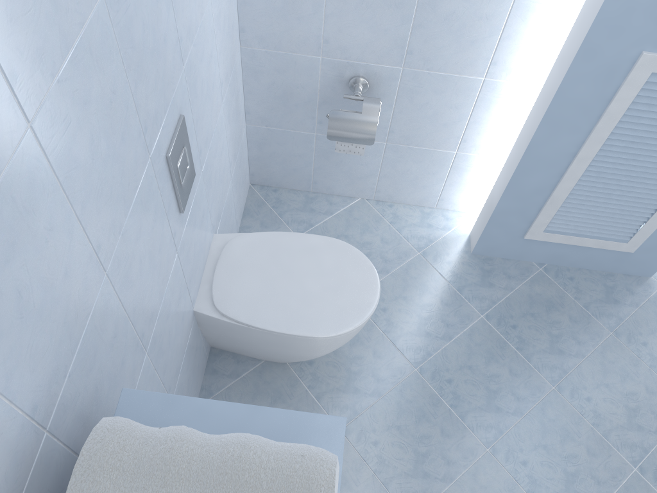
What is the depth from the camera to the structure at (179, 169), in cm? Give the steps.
Opposite edges: (180, 115), (183, 212)
True span across the view ≈ 21.7 cm
Span in pixels = √((183 - 180)² + (212 - 115)²) = 97 px
Focal length ≈ 570 px
Distance = focal length × true span / span in pixels = 570 × 21.7 / 97 = 127.5 cm
